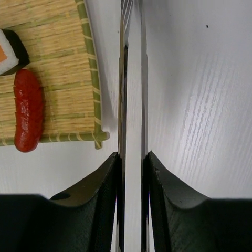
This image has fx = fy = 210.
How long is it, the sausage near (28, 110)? It measures roughly 9.2 cm.
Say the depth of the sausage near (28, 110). 22.2 cm or so.
